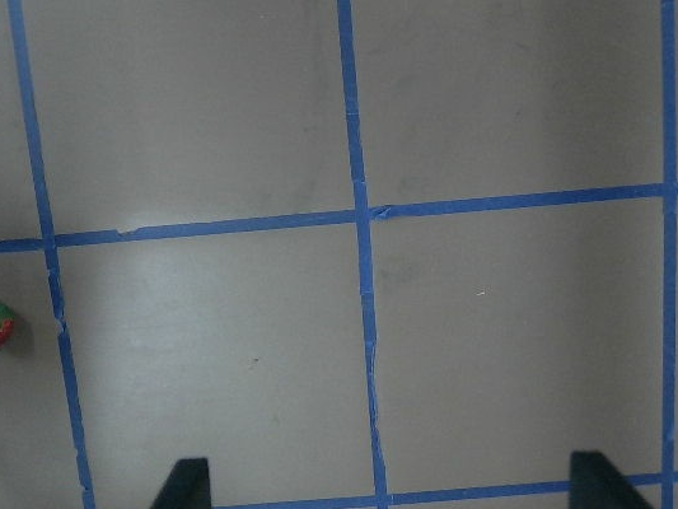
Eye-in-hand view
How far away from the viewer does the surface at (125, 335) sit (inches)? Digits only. 18
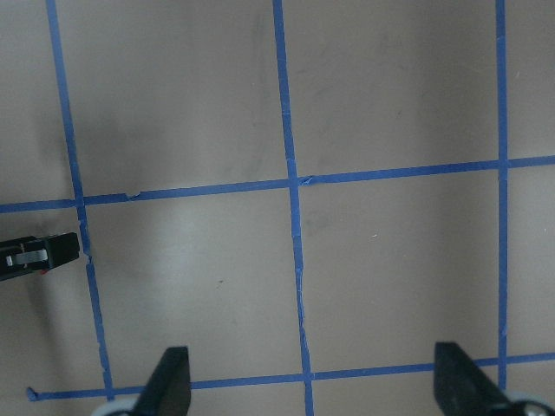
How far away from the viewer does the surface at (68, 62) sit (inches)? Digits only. 17
